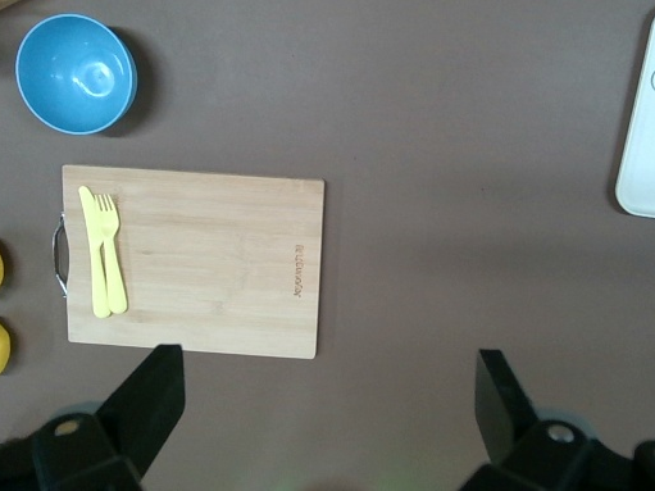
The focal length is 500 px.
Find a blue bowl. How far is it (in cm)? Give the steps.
Pixel: (77, 80)
Edge pixels: (34, 114), (114, 34)
Apparent span = sqrt((114 - 34)^2 + (114 - 34)^2) = 113 px
Physical span ≈ 13.2 cm
Depth = focal length * physical span / apparent span = 500 * 13.2 / 113 = 58.4 cm
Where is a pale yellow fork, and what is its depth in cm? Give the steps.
Pixel: (117, 295)
Edge pixels: (105, 194), (120, 313)
Apparent span = sqrt((120 - 105)^2 + (313 - 194)^2) = 120 px
Physical span ≈ 15.6 cm
Depth = focal length * physical span / apparent span = 500 * 15.6 / 120 = 65.0 cm
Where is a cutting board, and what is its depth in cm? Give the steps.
Pixel: (219, 250)
Edge pixels: (69, 254), (319, 269)
Apparent span = sqrt((319 - 69)^2 + (269 - 254)^2) = 250 px
Physical span ≈ 32.4 cm
Depth = focal length * physical span / apparent span = 500 * 32.4 / 250 = 64.8 cm
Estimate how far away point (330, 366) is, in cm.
67.3
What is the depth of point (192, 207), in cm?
62.6
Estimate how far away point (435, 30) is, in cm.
60.6
